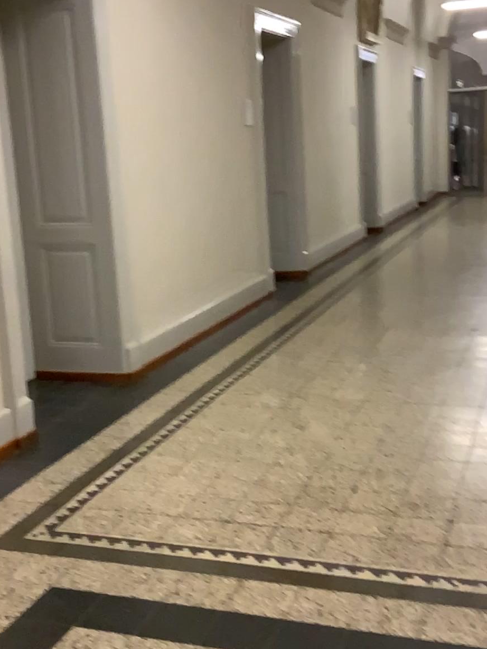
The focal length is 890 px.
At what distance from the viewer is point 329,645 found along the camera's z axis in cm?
257

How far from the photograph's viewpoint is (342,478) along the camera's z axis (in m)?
3.81

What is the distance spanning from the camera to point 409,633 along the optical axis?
8.58ft

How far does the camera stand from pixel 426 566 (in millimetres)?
3010

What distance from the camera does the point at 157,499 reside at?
3.68 metres

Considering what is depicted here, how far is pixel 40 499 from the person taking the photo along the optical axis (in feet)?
12.1

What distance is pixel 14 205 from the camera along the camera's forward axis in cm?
431

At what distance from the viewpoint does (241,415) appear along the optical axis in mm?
4704
